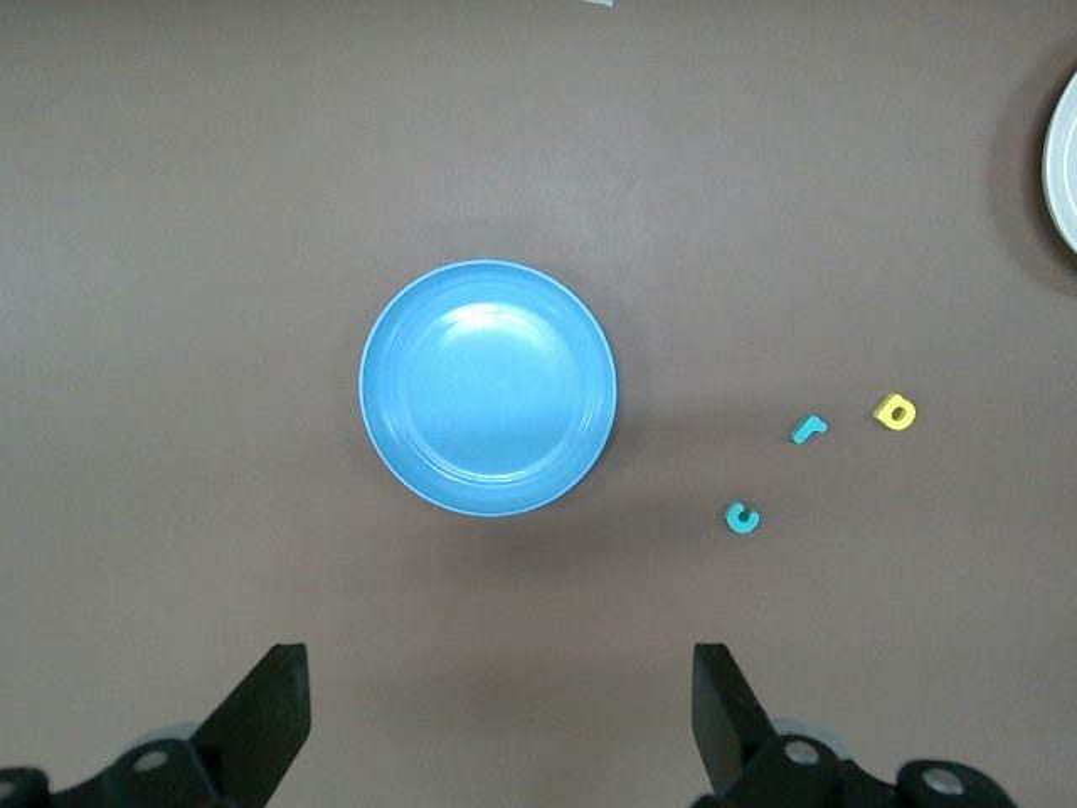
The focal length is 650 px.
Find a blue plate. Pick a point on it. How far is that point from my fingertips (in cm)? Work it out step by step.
Where the fingertips would meet: pixel (502, 658), depth: about 16.4 cm
Blue plate: pixel (488, 377), depth: about 51.4 cm
Forward = object depth - fingertip depth = 51.4 - 16.4 = 35.0 cm
Right of the fingertips: about -3.3 cm
Down from the fingertips: about -8.8 cm
Straight-line distance = sqrt(forward^2 + right^2 + down^2) = sqrt(35.0^2 + (-3.3)^2 + (-8.8)^2) = 36.2 cm
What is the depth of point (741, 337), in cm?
50.5
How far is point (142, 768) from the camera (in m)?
0.101
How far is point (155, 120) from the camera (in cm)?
50.2
